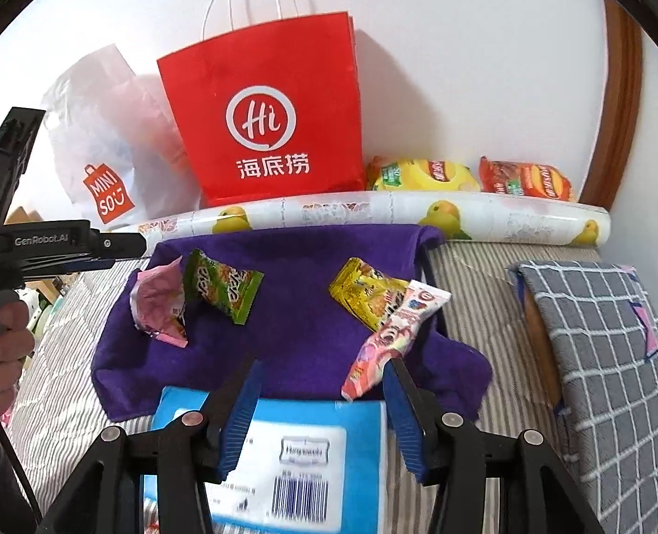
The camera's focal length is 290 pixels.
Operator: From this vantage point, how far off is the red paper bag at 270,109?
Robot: about 28.7 cm
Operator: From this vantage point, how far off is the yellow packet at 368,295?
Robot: about 23.9 cm
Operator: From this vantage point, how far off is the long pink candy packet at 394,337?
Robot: about 20.9 cm
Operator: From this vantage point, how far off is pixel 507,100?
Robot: about 33.5 cm
